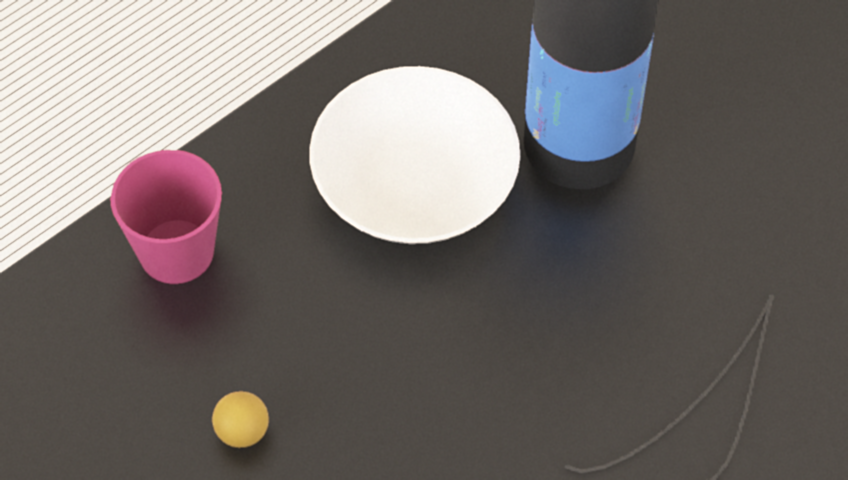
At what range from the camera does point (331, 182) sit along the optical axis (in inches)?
64.15

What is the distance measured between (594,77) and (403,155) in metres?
0.202

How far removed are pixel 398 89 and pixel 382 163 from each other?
0.060 meters

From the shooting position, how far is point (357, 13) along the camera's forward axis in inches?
109.75

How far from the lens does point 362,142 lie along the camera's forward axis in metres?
1.664

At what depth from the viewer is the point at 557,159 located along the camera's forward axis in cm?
162.7

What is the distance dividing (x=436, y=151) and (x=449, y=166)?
17 millimetres

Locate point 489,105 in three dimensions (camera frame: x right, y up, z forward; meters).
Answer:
(0.051, 0.104, 1.651)

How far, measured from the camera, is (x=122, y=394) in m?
1.560

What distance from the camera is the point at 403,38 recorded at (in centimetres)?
172.7

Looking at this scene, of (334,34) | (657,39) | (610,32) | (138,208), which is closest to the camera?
(610,32)

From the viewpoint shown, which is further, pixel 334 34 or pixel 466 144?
pixel 334 34

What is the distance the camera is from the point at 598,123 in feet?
5.172

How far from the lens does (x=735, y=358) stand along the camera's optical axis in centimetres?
157.4

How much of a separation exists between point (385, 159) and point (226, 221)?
0.437ft

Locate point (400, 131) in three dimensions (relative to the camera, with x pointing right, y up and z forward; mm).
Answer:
(-18, 85, 1674)

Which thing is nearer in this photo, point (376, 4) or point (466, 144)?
point (466, 144)
